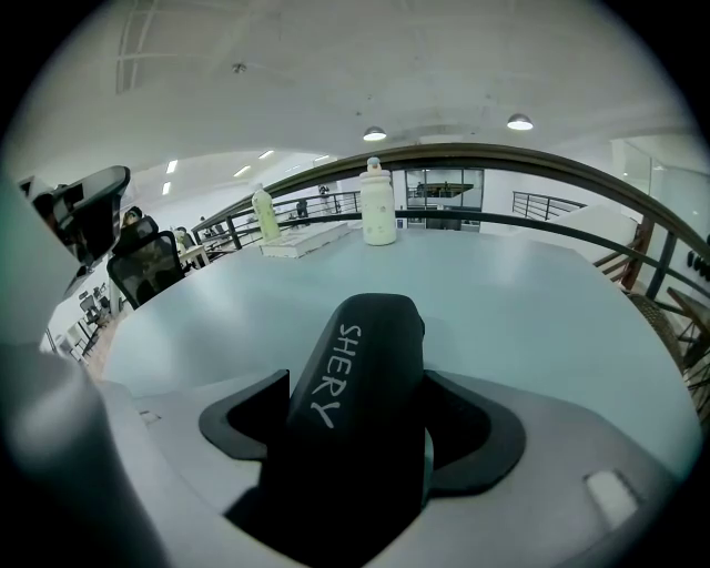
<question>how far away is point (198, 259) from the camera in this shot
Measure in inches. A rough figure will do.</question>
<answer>95</answer>
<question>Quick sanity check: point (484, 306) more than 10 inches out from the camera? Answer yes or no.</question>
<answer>No.</answer>
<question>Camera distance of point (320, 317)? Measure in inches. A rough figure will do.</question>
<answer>7</answer>
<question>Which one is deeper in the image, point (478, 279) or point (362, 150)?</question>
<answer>point (362, 150)</answer>
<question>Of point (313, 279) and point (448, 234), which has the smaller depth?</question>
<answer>point (313, 279)</answer>
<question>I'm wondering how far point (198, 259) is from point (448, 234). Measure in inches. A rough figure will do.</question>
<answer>148</answer>
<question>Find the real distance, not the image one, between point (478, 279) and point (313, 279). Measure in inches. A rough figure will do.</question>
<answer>10</answer>
